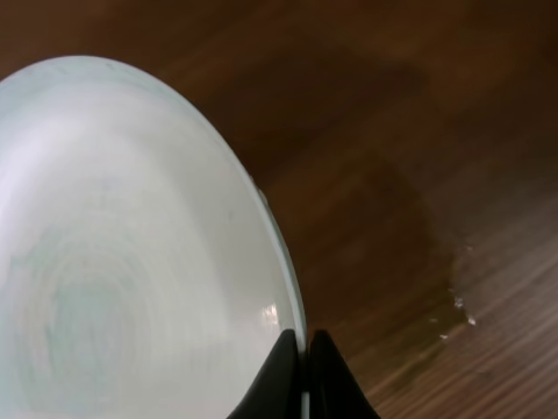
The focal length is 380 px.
<question>Estimate how far from the lens the spot at pixel (x=308, y=63) is.
A) 263mm
B) 167mm</question>
<answer>A) 263mm</answer>
<question>Judging from the image, how far is the spot at pixel (x=452, y=354) from the spot at pixel (x=405, y=321)?
A) 100mm
B) 156mm
C) 40mm
D) 63mm</question>
<answer>C) 40mm</answer>
<question>Can you tell how far the spot at pixel (x=284, y=235) is from the camera?
A) 262mm
B) 151mm</question>
<answer>A) 262mm</answer>
<question>Would you say the spot at pixel (x=405, y=321) lies more than 100mm from where the camera is?
A) Yes
B) No</question>
<answer>A) Yes</answer>
